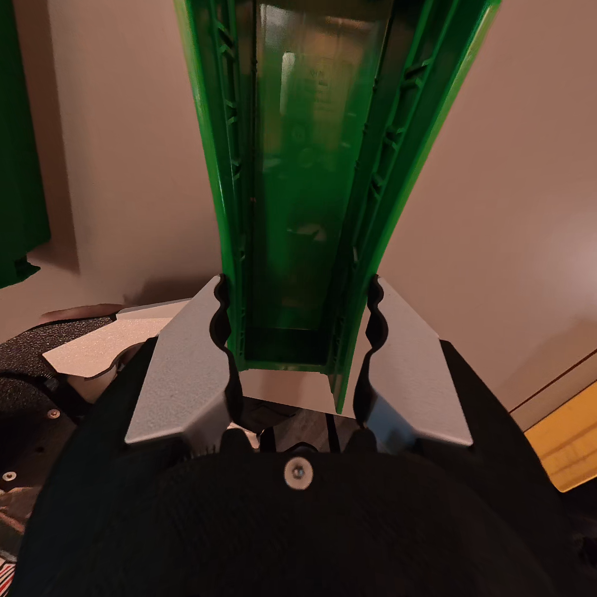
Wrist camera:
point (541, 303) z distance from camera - 33 cm.
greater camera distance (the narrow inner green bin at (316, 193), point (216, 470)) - The narrow inner green bin at (316, 193).
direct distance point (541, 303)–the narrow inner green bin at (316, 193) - 35 cm.
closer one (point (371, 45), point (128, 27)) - Point (371, 45).
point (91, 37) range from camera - 18 cm.
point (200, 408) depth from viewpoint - 7 cm.
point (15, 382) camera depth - 13 cm.
